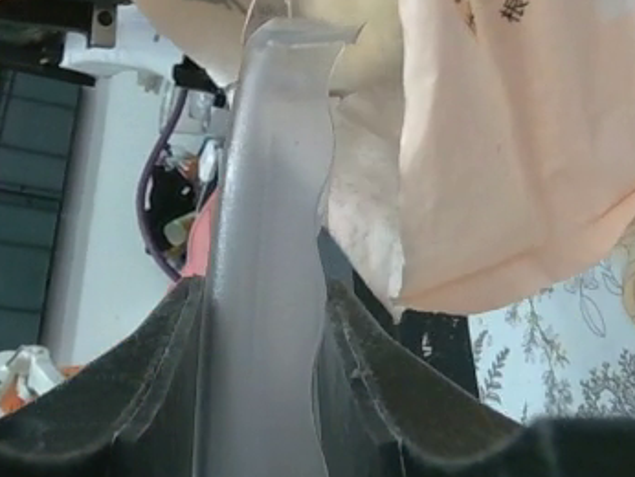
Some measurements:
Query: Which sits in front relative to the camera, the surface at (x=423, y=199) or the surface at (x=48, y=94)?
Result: The surface at (x=423, y=199).
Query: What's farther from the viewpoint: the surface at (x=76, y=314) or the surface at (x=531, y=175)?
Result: The surface at (x=76, y=314).
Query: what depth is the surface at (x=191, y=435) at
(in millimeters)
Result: Around 109 millimetres.
